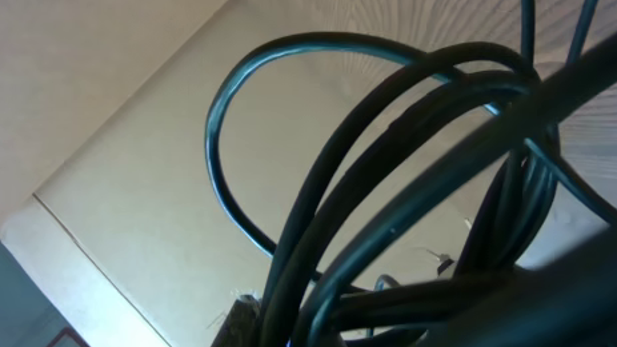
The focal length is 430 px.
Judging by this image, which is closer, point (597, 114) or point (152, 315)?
point (597, 114)

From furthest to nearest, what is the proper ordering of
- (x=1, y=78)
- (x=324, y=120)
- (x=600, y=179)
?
(x=324, y=120), (x=1, y=78), (x=600, y=179)

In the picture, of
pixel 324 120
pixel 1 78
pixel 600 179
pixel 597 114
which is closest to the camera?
pixel 597 114

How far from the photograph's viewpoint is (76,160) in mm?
912

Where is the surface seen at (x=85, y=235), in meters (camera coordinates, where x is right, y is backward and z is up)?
(-0.477, -0.910, -0.133)

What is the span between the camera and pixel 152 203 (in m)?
0.896

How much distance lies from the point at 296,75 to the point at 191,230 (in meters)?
0.382

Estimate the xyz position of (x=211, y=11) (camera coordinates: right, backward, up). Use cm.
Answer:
(-19.3, -84.2, 32.1)

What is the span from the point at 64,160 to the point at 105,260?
22.7 centimetres

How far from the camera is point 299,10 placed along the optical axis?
0.583m

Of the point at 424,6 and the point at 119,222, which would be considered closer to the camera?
the point at 424,6

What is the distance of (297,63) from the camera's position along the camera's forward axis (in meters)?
0.866

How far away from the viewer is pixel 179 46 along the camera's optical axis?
0.858 metres

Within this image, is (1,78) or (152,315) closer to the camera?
(1,78)

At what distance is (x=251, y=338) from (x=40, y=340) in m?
2.336

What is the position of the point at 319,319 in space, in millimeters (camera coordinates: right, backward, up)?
(2, -74, -25)

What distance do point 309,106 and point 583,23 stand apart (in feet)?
2.255

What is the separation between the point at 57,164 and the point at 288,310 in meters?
0.954

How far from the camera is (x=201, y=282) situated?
88.2 cm

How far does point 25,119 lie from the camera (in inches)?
25.99

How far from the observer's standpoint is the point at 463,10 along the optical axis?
263 millimetres

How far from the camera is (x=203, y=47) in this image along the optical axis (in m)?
0.886

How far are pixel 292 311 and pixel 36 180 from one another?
3.139ft
